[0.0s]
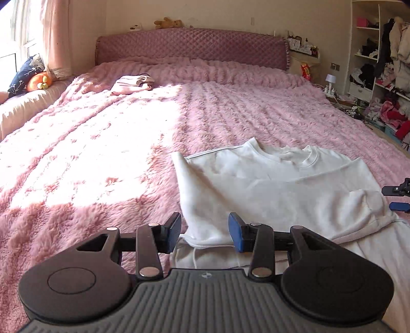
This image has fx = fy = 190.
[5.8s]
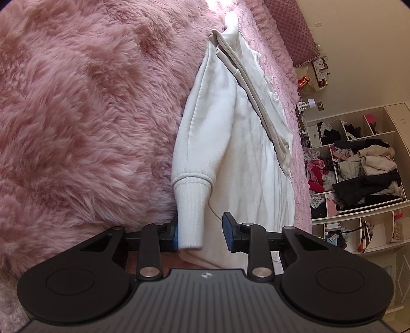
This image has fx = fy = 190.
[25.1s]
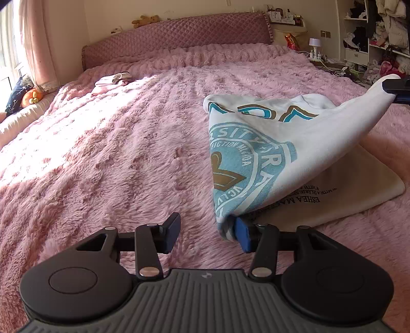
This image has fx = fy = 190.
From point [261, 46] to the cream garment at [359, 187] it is 1.623 m.
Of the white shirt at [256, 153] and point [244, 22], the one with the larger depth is point [244, 22].
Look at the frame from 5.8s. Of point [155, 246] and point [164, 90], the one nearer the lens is point [155, 246].
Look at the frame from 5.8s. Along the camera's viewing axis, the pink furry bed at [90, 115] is 0.099 m out.
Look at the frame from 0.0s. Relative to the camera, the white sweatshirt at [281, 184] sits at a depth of 0.367 m.
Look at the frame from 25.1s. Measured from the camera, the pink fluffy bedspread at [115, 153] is 0.322 m away.
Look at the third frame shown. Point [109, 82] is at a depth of 1.089 m.
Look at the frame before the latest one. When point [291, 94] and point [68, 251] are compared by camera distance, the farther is point [291, 94].
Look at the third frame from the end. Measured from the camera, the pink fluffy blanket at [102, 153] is 0.439 m away.
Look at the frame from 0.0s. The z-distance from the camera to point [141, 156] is 0.434 m.
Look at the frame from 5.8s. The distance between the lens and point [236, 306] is 0.044 m.
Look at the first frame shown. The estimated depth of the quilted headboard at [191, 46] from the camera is 1.635 m.
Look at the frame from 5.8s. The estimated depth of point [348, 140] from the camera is 2.306 m.
